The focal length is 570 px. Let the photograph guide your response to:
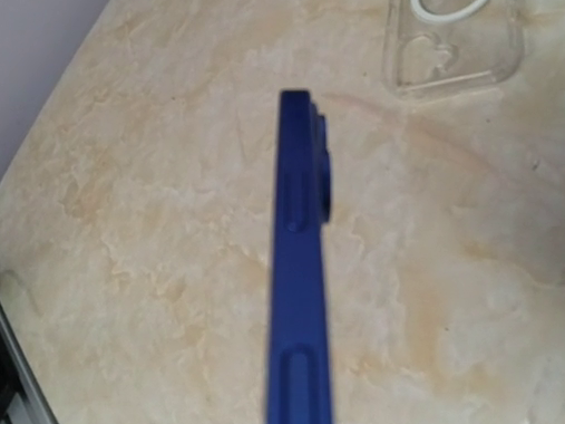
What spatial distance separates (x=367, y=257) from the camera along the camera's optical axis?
0.285m

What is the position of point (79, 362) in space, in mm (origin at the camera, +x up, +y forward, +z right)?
(-112, 404, -151)

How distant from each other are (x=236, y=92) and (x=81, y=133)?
214 mm

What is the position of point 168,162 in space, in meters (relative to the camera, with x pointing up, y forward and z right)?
(0.037, 0.425, -0.086)

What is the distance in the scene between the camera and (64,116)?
1.923 ft

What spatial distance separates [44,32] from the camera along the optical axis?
2.108ft

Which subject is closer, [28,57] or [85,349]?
[85,349]

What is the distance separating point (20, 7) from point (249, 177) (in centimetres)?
44.0

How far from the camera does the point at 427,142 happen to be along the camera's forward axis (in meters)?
0.287

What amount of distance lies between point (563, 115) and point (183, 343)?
0.249 meters

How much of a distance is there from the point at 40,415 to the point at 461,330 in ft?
1.093

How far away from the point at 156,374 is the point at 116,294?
0.083m

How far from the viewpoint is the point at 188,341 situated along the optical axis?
0.341 metres

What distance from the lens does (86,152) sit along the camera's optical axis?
0.519 meters

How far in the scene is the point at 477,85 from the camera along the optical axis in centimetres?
28.0

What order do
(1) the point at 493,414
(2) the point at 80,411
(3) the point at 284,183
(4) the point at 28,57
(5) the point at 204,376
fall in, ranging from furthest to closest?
(4) the point at 28,57, (2) the point at 80,411, (5) the point at 204,376, (1) the point at 493,414, (3) the point at 284,183

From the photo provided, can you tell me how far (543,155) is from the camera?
0.244 m

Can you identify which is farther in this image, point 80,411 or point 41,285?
point 41,285

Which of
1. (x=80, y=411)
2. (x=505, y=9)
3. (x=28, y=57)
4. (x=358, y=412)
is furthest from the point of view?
(x=28, y=57)

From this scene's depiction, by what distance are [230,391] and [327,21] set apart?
0.800 feet

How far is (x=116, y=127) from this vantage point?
0.500m

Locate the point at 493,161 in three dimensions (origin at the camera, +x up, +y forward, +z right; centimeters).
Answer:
(2.4, 25.9, 10.0)

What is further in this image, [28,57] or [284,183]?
[28,57]
